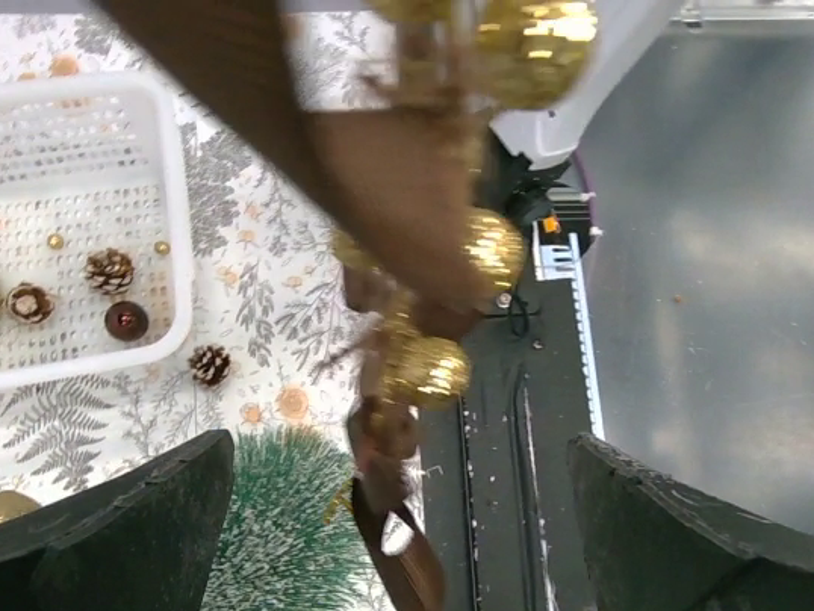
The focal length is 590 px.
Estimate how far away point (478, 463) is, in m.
0.54
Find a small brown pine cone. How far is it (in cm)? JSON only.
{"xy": [31, 303], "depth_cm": 51.7}
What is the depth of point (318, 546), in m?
0.51
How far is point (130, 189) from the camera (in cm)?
58.6
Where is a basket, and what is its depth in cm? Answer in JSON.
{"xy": [74, 158], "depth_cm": 56.6}
